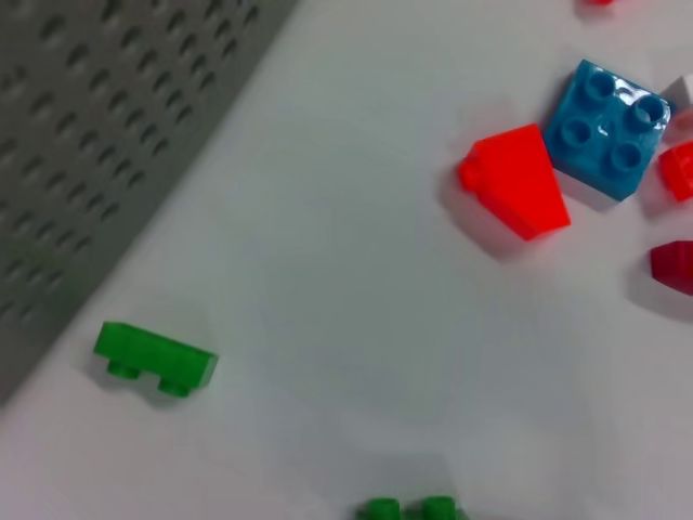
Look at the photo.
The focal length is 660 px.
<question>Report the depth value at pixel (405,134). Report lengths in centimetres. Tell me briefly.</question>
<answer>Around 20.8cm.</answer>
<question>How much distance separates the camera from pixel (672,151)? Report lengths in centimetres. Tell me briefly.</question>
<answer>Somewhere near 19.6cm.</answer>
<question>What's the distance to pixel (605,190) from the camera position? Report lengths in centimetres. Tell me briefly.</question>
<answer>20.2cm.</answer>
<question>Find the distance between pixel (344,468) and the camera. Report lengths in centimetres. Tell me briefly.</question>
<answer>Roughly 19.6cm from the viewpoint.</answer>
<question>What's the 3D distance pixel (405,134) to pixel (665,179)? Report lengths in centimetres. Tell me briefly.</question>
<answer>Straight line: 8.0cm.</answer>
